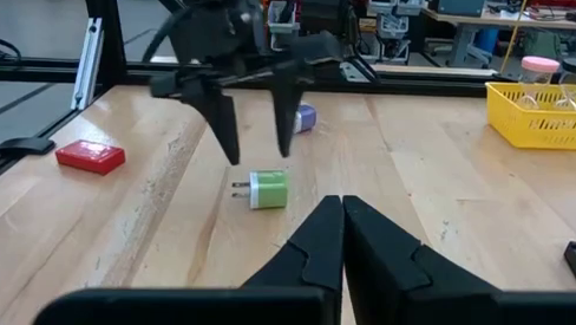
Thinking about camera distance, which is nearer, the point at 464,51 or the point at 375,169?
the point at 375,169

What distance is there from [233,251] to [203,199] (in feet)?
0.262

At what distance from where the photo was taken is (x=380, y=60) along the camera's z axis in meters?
2.135

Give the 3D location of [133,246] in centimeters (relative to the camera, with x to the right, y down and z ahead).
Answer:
(-12.4, 6.7, 31.6)

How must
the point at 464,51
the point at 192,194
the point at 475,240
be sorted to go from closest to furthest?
the point at 475,240, the point at 192,194, the point at 464,51

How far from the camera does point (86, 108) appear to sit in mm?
561

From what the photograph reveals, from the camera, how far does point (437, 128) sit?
0.536m

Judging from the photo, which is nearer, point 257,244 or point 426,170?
point 257,244

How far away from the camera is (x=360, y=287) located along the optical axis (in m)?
0.083

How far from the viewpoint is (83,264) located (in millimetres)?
298

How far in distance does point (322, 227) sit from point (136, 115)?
1.695ft

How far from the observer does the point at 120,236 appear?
0.326 m

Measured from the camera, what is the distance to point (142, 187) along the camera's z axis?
0.389 metres

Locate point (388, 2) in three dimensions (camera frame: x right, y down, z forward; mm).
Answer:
(554, -873, 2031)

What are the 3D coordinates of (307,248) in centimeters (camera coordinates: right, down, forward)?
(0.4, 1.6, 7.2)

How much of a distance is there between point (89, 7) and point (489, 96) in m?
0.616

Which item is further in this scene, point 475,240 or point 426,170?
point 426,170

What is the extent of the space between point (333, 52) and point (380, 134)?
0.231 meters

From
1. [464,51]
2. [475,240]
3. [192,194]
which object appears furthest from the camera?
[464,51]

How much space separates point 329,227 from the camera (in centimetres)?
8.3

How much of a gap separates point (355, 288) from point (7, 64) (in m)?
0.785

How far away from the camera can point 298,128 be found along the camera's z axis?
0.498 m

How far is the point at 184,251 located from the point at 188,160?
149 millimetres
